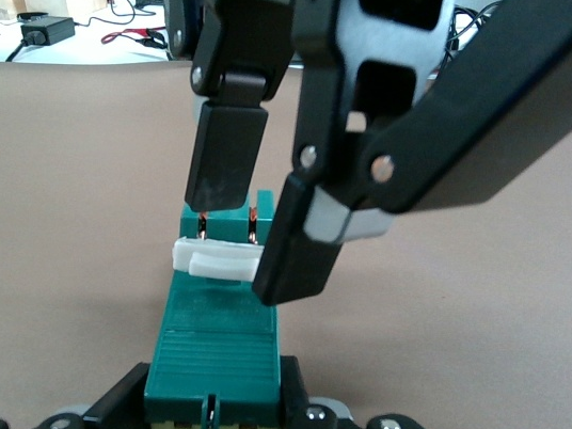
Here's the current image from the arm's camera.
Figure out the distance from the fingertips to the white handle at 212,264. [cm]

5.4

